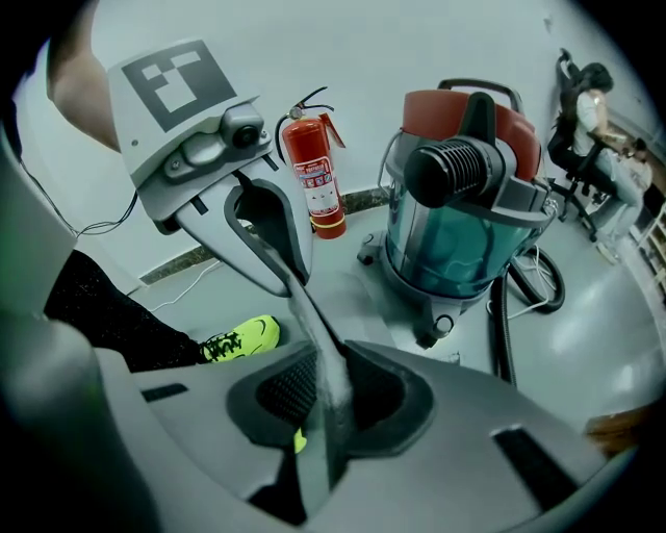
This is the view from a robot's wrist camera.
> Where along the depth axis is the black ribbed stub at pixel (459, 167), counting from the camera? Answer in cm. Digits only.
8.6
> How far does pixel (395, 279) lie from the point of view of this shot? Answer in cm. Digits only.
37.0
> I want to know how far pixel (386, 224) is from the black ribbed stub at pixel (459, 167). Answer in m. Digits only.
0.549
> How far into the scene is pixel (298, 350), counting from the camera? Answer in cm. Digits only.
8.8
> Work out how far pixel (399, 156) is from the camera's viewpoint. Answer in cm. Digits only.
20.4
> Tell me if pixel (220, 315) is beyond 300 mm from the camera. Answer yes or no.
yes
